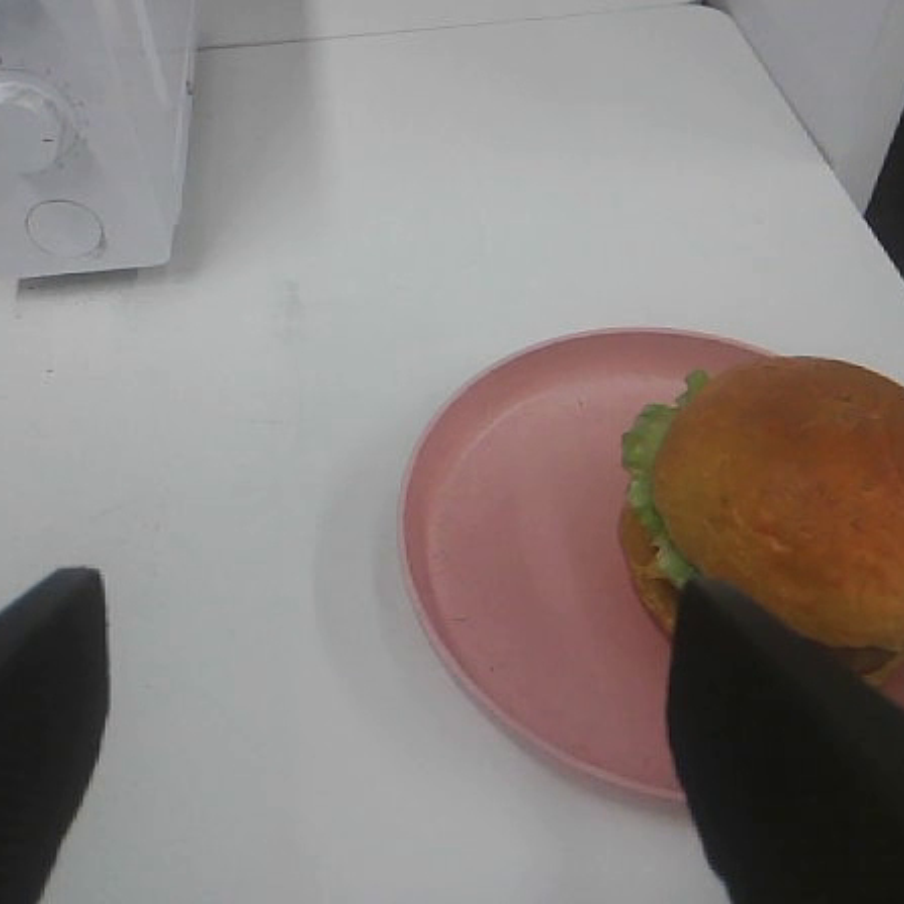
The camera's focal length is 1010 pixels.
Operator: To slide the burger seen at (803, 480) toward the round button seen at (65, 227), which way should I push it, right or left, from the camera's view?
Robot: left
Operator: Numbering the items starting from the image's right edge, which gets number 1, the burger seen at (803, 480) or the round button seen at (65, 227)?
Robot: the burger
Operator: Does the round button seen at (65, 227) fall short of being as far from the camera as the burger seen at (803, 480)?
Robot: no
